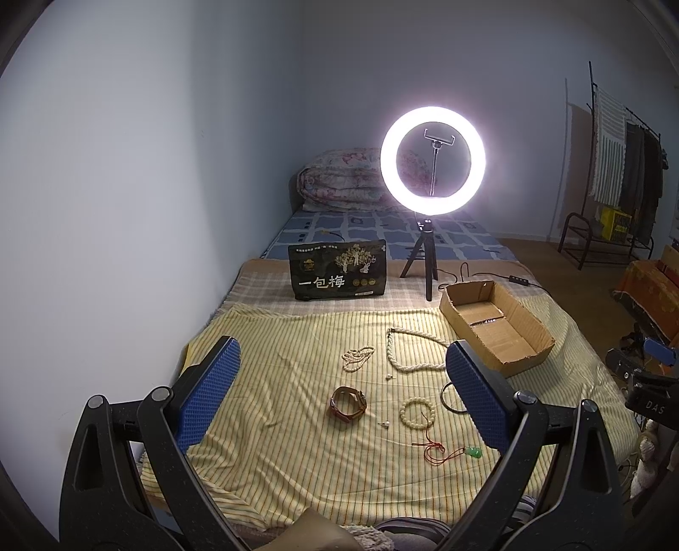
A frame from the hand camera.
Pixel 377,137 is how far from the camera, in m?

It's roughly 1.618 metres from the lens.

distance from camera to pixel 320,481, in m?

Around 0.271 metres.

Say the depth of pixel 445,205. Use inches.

About 23.0 inches.

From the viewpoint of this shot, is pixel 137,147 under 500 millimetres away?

yep

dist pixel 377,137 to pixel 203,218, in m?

It comes to 1.437 metres.

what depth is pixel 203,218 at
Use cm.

Its depth is about 55.1 centimetres.

